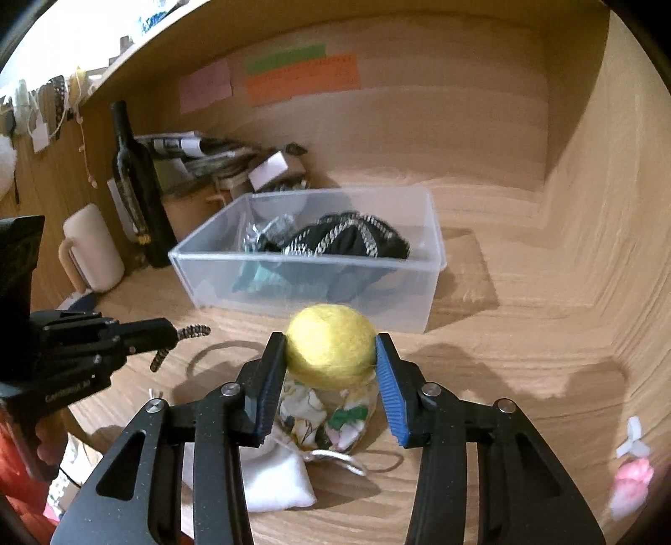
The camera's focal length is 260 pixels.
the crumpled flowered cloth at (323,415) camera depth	14.5 cm
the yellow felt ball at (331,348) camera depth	10.8 cm
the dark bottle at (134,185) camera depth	28.7 cm
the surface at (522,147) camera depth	28.8 cm
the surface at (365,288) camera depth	19.3 cm
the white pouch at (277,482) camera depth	10.2 cm
